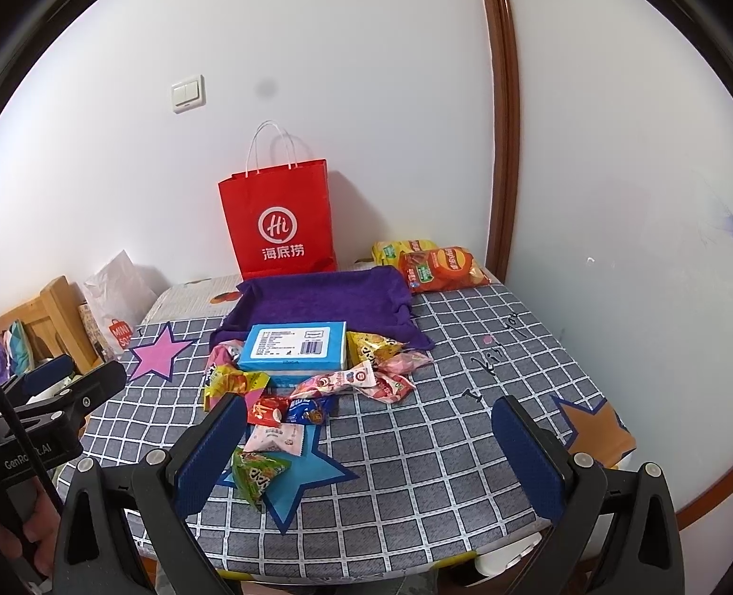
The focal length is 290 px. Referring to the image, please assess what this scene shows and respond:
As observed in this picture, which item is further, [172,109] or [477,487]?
[172,109]

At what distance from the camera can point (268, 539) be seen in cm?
21.5

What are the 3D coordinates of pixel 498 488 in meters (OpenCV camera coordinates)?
(0.153, 0.219, 0.257)

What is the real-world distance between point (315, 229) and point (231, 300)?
263 mm

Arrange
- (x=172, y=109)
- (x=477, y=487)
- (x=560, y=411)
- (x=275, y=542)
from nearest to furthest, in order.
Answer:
1. (x=275, y=542)
2. (x=477, y=487)
3. (x=560, y=411)
4. (x=172, y=109)

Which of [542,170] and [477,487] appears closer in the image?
[477,487]

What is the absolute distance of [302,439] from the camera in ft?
1.078

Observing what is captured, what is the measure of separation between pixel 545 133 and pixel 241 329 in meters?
0.806

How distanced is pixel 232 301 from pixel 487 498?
2.085 feet

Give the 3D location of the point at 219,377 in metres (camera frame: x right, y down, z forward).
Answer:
(-0.201, 0.107, 0.350)

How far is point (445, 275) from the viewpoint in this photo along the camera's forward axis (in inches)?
24.13

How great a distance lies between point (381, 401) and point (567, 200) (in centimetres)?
57.8

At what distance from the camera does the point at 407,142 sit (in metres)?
0.655

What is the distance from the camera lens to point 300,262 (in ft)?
2.133

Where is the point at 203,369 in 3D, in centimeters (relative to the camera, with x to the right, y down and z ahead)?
(-29.0, 12.4, 44.6)

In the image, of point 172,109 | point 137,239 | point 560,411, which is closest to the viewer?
point 560,411

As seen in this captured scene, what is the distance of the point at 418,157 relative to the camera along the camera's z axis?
0.679 meters

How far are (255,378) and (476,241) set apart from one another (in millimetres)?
723

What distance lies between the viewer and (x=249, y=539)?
21.3 cm

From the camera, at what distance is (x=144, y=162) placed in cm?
54.2

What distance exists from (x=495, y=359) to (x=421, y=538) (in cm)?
30.4

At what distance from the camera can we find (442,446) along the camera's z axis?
317 millimetres

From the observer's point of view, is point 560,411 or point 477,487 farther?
point 560,411
